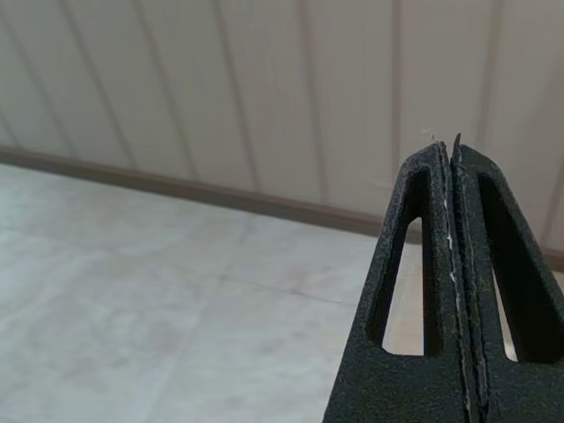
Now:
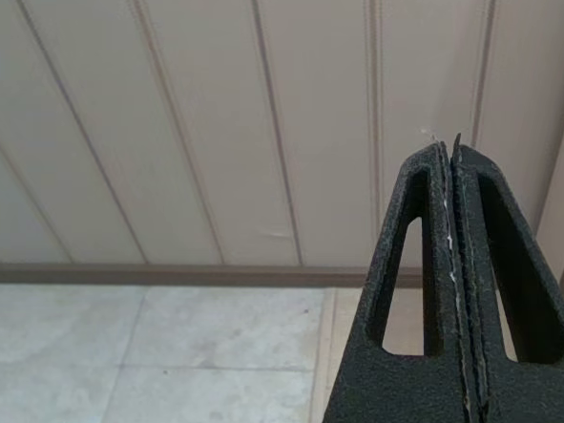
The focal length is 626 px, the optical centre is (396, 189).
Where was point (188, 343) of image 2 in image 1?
[283, 268]
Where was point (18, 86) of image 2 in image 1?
[184, 11]
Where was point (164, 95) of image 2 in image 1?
[303, 36]
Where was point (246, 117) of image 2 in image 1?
[371, 66]
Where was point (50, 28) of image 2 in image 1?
out of view
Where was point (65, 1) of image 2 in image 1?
out of view
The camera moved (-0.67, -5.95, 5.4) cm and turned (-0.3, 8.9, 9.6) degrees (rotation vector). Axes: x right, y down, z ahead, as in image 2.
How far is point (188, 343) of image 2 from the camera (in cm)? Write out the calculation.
Match in image 1: (283, 268)
Lens distortion: small
With the camera's turn undone = (283, 268) rotated by (0.3, -8.9, -9.6) degrees = (195, 295)
Disparity in y = 295 − 343 = -48 px
Pixels from centre = 295 − 189 = 106 px
Depth = (focal length × move down − pixels from centre × move ahead) / disparity = (626 × (-5.95) − 106 × 5.4) / (-48) = (-3724.7 − 572.4) / (-48) = -4297.1 / (-48) = 89.5 cm
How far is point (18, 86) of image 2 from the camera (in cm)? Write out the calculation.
Match in image 1: (184, 11)
Lens distortion: small
With the camera's turn undone = (184, 11) rotated by (0.3, -8.9, -9.6) degrees = (39, 44)
Disparity in y = 44 − 86 = -42 px
Pixels from centre = 44 − 189 = -145 px
Depth = (focal length × move down − pixels from centre × move ahead) / disparity = (626 × (-5.95) − (-145) × 5.4) / (-42) = (-3724.7 − (-783)) / (-42) = -2941.7 / (-42) = 70.0 cm
